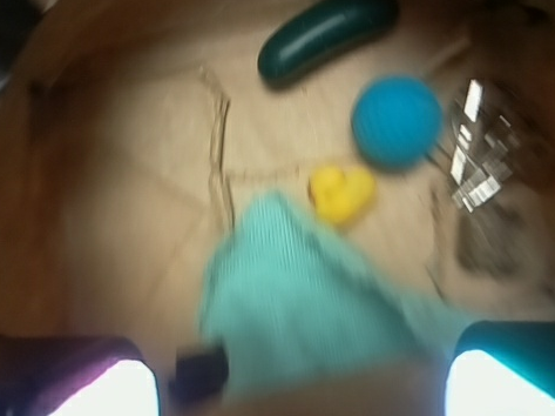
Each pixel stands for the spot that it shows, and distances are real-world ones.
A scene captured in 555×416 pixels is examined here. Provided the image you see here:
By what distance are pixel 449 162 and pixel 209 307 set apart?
0.466 feet

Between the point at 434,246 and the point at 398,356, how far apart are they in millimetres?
58

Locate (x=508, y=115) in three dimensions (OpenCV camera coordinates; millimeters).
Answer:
(113, -45, 183)

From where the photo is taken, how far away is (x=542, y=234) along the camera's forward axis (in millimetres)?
185

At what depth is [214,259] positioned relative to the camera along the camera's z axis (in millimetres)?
198

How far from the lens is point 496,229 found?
16.9cm

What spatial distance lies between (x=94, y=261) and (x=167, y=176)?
0.060 metres

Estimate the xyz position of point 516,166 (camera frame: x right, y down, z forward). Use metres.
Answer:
(0.118, -0.021, 0.185)

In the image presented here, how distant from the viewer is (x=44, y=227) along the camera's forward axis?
0.199 metres

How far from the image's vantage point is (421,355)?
186mm

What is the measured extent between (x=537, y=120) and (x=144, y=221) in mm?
204

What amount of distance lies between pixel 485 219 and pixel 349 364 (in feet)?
0.314

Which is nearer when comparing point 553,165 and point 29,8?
point 29,8

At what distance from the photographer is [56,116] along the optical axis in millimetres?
208

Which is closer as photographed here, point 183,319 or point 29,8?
point 29,8

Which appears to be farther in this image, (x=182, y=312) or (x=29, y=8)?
(x=182, y=312)

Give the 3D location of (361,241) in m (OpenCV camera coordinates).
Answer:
(0.043, 0.017, 0.196)

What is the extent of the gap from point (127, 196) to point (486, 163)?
184 millimetres

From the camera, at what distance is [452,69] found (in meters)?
0.192

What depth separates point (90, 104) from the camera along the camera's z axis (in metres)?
0.208

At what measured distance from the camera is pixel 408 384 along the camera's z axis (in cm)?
18.7
